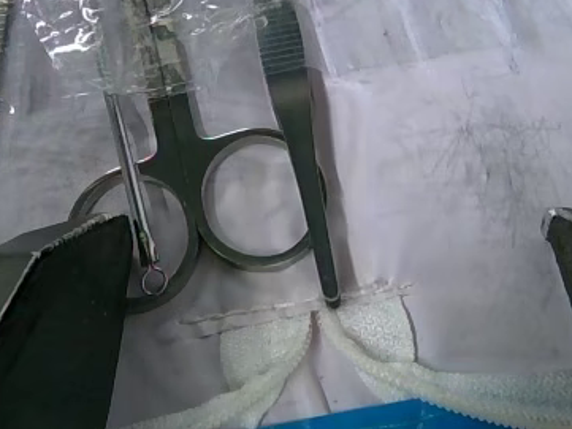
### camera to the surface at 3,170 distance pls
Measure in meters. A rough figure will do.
Close to 0.11 m.

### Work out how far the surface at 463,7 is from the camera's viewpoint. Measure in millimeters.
Somewhere near 129 mm.

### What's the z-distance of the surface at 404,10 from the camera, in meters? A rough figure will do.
Somewhere near 0.13 m.

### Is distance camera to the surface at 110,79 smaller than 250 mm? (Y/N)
Y

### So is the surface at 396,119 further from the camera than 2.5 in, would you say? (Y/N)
Y

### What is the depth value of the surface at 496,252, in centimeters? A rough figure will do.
10 cm or so.

